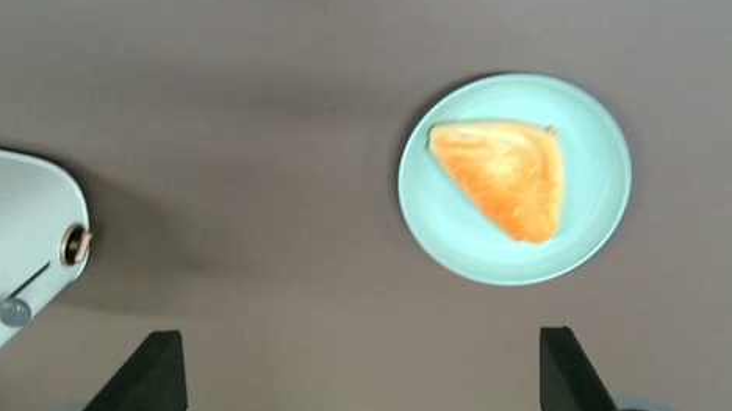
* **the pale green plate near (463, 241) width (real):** 20 cm.
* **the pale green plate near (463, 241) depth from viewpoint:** 56 cm.
